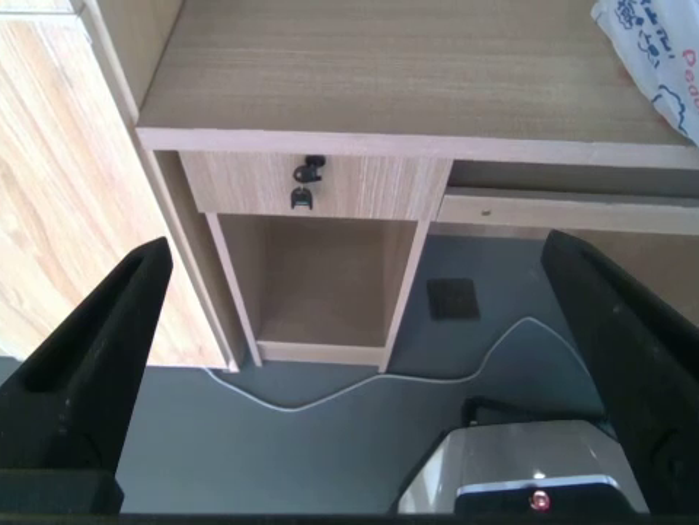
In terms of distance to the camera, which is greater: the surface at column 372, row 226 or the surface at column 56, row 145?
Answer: The surface at column 372, row 226.
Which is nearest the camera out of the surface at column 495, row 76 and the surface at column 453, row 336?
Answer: The surface at column 495, row 76.
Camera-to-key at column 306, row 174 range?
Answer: 48.9 cm.
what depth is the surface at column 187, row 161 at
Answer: 50.2 cm.
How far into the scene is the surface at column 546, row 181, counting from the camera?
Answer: 56.7 cm.
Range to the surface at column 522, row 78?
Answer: 51.9 cm.
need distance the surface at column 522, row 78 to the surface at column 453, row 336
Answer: 70.3 cm.
